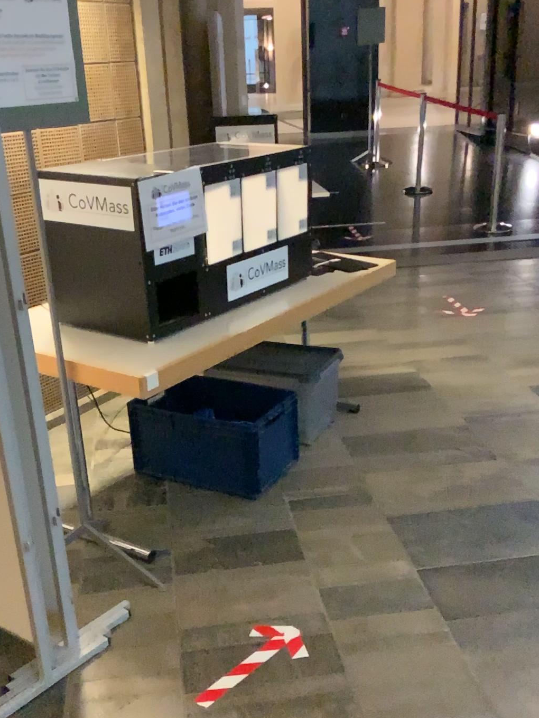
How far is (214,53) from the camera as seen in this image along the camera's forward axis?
500 cm

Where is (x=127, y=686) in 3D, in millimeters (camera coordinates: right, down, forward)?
(-386, 892, 2248)

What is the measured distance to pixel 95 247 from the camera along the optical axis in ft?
8.98

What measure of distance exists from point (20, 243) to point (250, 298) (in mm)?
846

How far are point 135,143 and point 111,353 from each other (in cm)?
194

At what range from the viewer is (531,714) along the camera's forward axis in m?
2.08

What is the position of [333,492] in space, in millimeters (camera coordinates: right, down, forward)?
(251, 524, 3263)

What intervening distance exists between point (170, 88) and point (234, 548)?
2.54 meters

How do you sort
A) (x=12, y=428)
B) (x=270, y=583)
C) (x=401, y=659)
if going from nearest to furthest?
(x=12, y=428) → (x=401, y=659) → (x=270, y=583)

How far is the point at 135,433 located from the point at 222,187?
106 cm

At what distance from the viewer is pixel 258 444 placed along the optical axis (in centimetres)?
322

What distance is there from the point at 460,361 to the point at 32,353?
2.64 meters

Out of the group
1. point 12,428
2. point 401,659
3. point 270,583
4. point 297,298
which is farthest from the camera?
point 297,298

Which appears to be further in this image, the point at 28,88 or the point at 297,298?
the point at 297,298

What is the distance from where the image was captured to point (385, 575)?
2.71 m

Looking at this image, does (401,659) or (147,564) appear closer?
(401,659)

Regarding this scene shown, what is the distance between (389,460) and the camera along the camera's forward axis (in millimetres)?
3491

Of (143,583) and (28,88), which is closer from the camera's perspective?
(28,88)

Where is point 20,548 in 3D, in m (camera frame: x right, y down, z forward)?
(-0.65, 0.50, 2.19)

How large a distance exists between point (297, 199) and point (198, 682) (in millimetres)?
1901

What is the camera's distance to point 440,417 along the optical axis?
389cm

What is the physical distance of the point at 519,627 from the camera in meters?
2.41

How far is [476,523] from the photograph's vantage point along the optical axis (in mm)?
2979
